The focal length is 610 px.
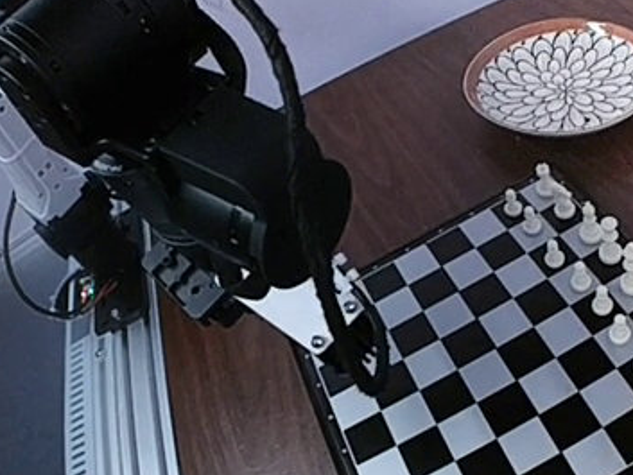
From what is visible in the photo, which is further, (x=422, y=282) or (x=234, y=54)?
(x=422, y=282)

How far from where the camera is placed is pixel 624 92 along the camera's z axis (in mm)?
550

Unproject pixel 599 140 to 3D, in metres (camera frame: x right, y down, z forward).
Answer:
(0.270, -0.097, 0.538)

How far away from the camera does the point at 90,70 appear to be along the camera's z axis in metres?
0.210

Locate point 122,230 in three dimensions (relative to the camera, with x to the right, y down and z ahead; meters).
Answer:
(-0.227, -0.011, 0.692)

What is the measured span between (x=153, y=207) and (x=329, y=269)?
8.6 cm

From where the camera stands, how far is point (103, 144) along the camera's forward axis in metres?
0.236

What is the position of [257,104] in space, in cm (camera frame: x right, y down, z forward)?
(-2.3, -5.2, 23.3)

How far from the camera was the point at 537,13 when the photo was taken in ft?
2.382

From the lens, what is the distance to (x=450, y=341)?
441 millimetres

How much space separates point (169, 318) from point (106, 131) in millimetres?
404

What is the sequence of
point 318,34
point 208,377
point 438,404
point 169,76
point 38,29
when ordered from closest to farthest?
point 38,29, point 169,76, point 438,404, point 208,377, point 318,34

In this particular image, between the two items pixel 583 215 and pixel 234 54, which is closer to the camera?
pixel 234 54

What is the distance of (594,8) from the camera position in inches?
27.13

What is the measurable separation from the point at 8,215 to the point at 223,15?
0.415m

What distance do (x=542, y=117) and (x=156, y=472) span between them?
0.495 meters

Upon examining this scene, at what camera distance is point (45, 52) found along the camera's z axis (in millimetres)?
200

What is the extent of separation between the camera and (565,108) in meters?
0.571

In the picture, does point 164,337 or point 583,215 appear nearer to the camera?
point 583,215

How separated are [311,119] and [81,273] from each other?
34.6 cm

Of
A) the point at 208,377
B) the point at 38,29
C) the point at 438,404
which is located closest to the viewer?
the point at 38,29

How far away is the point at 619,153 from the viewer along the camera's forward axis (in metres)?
0.517

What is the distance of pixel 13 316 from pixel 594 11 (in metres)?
0.848
